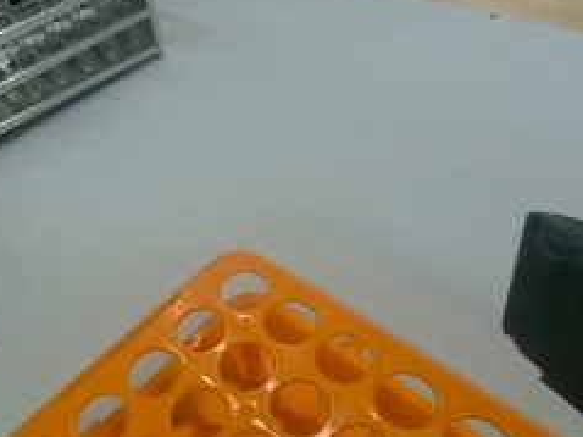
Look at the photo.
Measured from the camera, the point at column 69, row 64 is thirty-seven centimetres away.
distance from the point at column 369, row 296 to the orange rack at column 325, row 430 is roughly ten centimetres
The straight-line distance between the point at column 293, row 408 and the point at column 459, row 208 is sixteen centimetres.
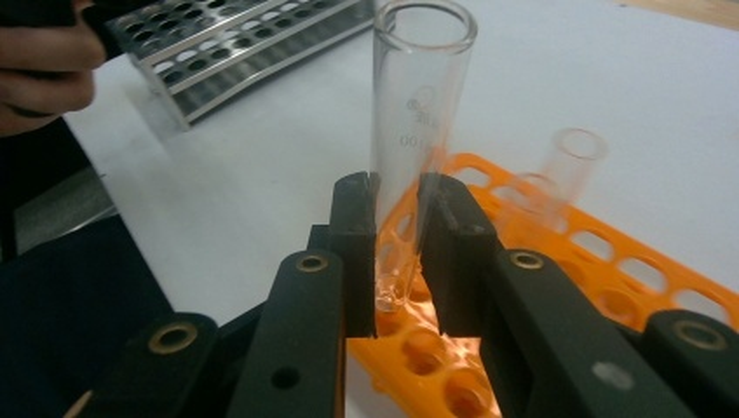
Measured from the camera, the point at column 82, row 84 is twenty centimetres away.
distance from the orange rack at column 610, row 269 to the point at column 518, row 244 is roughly four centimetres
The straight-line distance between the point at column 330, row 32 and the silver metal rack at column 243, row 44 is nine centimetres.
